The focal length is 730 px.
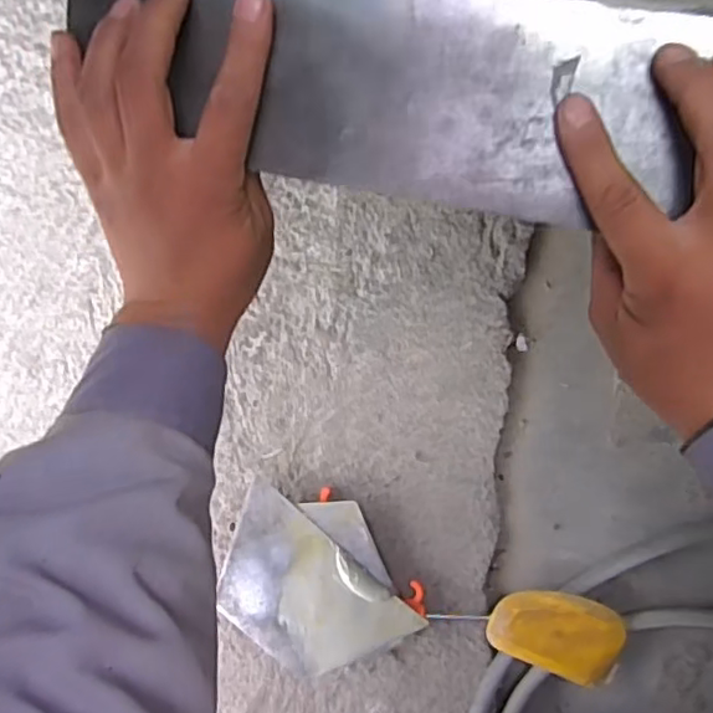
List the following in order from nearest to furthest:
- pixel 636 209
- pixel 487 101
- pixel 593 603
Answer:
pixel 636 209
pixel 487 101
pixel 593 603

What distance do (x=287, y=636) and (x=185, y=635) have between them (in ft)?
0.931

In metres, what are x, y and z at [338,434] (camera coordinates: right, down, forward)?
(-0.015, 0.065, 0.602)

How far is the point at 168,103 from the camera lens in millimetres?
347

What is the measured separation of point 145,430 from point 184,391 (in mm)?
30

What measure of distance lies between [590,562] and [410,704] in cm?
19.1

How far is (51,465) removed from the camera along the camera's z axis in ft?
1.092

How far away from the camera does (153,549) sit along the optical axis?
327 millimetres

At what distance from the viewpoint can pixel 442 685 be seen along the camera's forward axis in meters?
0.584

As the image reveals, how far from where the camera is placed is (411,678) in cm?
58.9

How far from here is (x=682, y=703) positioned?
55.6 cm

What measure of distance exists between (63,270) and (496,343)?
14.69 inches

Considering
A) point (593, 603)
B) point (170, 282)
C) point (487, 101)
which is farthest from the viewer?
point (593, 603)

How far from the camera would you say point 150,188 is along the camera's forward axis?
0.353 m

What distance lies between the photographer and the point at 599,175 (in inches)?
12.25

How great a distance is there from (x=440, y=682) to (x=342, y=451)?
0.209 metres

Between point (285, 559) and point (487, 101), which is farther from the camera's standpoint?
point (285, 559)

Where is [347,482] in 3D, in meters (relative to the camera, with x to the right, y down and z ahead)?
(-0.008, 0.105, 0.598)

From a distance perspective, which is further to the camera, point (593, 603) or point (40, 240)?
point (40, 240)

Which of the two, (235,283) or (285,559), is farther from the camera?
(285,559)

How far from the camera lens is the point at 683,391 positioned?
0.316 meters

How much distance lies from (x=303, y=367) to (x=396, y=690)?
28.2 cm

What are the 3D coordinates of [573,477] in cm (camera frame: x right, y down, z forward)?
(17.6, 9.8, 58.6)
